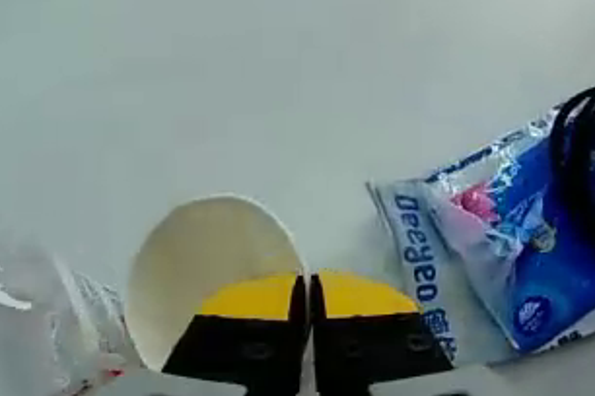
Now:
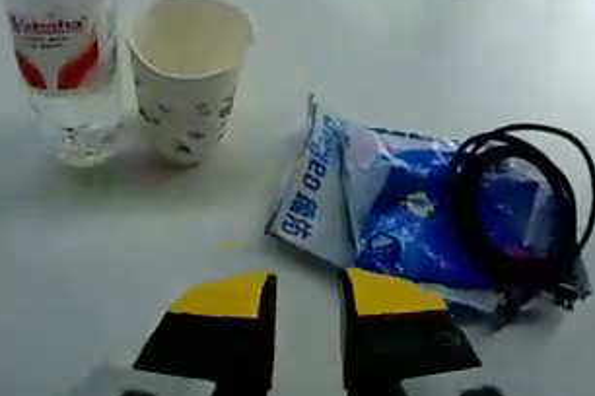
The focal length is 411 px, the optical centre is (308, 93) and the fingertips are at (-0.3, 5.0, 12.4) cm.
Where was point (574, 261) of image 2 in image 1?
out of view
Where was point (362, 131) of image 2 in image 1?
[442, 188]
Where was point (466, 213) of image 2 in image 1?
[585, 207]
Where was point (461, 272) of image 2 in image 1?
out of view
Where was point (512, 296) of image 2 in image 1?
out of view
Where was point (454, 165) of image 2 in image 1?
[556, 162]
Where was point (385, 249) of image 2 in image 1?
[536, 316]
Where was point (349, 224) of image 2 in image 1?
[486, 311]
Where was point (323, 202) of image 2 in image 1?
[448, 303]
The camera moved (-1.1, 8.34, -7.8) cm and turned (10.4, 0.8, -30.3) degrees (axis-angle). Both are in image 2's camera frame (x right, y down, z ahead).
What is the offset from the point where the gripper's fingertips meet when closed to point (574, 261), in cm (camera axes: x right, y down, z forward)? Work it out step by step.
In image 1: out of view, so can't triangulate
Estimated depth: about 20.5 cm
Right of the camera: about 17.0 cm
Down from the camera: about 10.7 cm
Offset = (right, down, depth) - fingertips = (17.0, 10.7, 20.5) - (-0.3, 5.0, 12.4) = (17.3, 5.7, 8.1) cm
Between the fingers? no
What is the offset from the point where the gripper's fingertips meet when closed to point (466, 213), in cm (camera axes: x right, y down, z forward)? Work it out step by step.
In image 1: (585, 207)
Lens distortion: too large to triangulate
Estimated depth: about 22.5 cm
Right of the camera: about 9.5 cm
Down from the camera: about 7.2 cm
Offset = (right, down, depth) - fingertips = (9.5, 7.2, 22.5) - (-0.3, 5.0, 12.4) = (9.8, 2.2, 10.1) cm
Between the fingers? no
